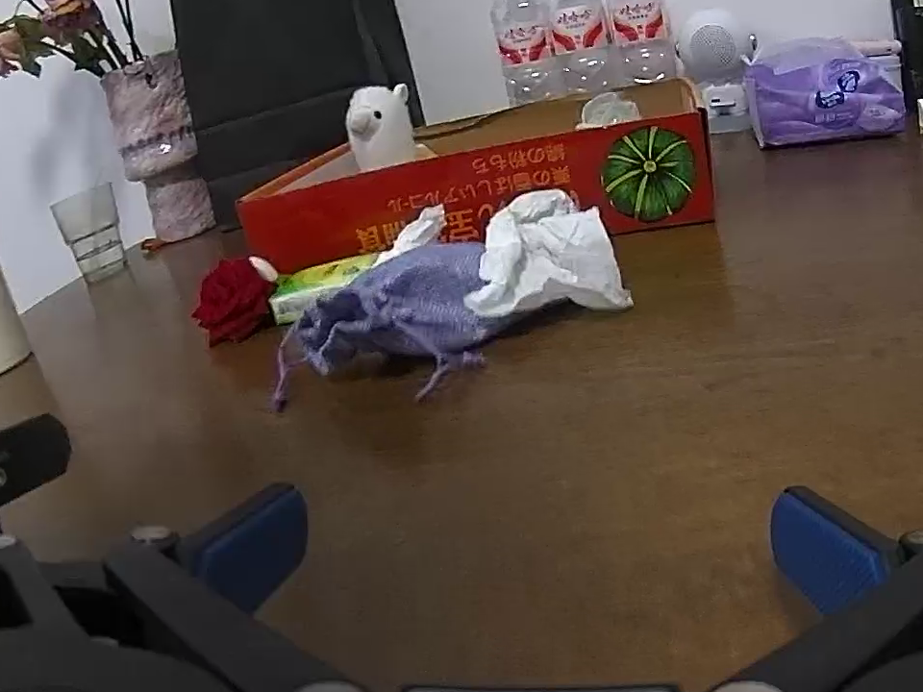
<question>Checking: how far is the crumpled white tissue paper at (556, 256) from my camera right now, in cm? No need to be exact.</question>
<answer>34 cm</answer>
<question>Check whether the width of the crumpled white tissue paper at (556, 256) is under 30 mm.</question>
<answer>no</answer>
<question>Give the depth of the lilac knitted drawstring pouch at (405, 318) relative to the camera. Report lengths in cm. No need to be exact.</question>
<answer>31 cm</answer>
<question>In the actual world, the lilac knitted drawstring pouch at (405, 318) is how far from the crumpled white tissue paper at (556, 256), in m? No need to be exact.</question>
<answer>0.08 m</answer>
